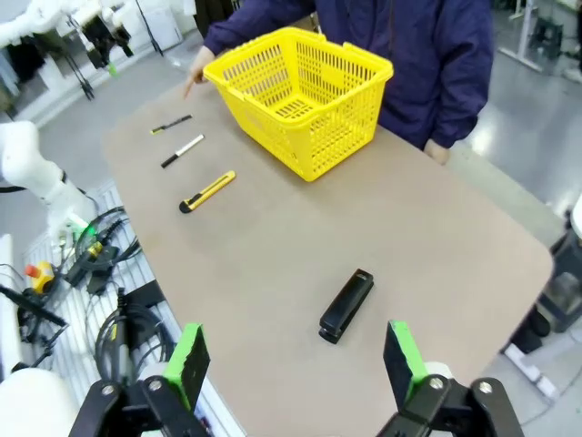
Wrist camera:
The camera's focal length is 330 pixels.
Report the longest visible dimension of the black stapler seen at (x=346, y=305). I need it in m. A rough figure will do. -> 0.12 m
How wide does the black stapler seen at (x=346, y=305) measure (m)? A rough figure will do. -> 0.04 m
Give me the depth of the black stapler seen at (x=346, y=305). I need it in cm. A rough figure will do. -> 47 cm
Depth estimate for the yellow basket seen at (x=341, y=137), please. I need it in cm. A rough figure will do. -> 61 cm
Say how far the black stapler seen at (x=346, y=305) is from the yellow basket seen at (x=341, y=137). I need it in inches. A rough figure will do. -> 13 in
